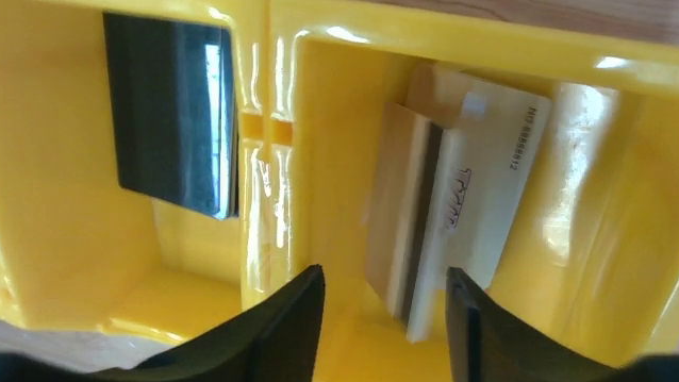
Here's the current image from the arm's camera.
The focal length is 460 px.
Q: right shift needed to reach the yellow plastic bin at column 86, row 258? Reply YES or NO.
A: NO
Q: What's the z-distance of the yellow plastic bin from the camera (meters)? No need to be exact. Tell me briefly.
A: The yellow plastic bin sits 0.21 m from the camera.
